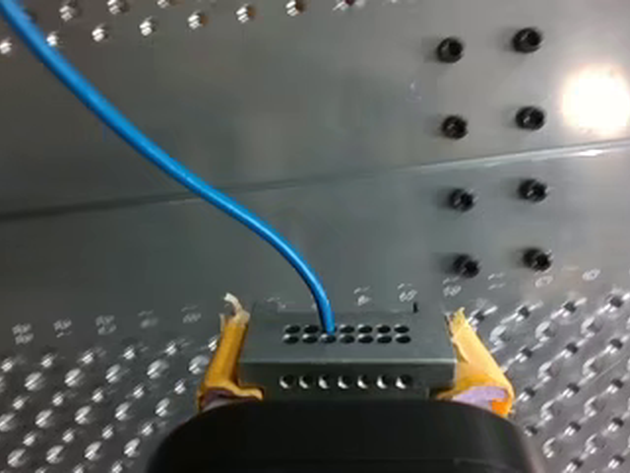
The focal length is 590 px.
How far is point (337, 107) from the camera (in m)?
0.24
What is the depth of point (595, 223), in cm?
25.4
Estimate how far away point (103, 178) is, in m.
0.26
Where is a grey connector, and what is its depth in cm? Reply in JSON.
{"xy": [351, 371], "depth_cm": 11.0}
